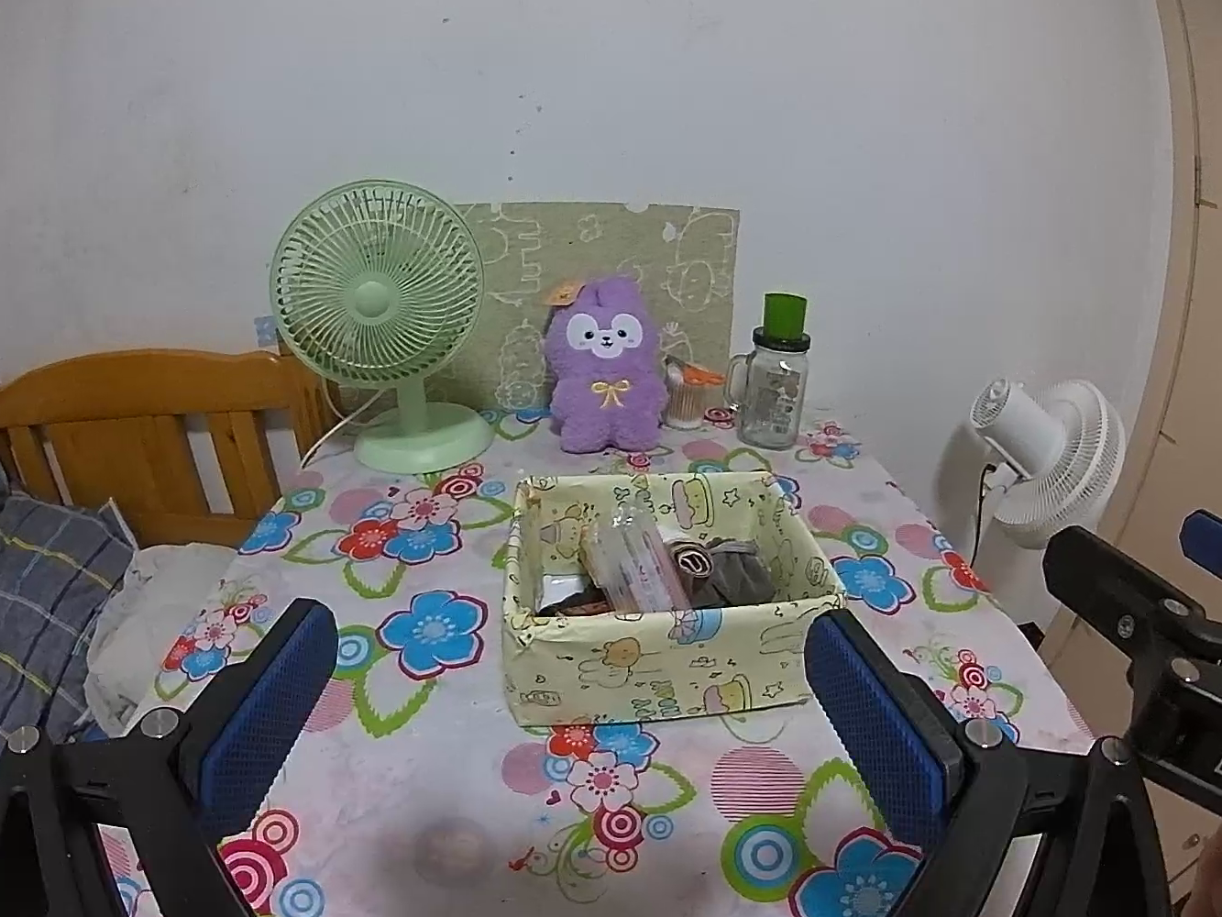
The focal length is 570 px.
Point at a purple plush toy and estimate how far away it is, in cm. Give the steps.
Pixel: (610, 395)
Endpoints: (555, 371), (658, 361)
Size in the image = √((658 - 555)² + (371 - 361)²) = 103 px
Actual size ≈ 12.3 cm
Distance = focal length × actual size / size in the image = 570 × 12.3 / 103 = 68.1 cm
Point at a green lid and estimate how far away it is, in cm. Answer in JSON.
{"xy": [783, 321], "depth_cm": 60.6}
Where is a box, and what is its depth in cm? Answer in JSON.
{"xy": [701, 660], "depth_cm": 29.0}
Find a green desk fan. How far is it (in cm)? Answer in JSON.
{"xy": [376, 267], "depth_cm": 47.9}
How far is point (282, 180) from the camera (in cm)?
63.1
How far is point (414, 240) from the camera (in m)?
0.479
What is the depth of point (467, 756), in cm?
30.0
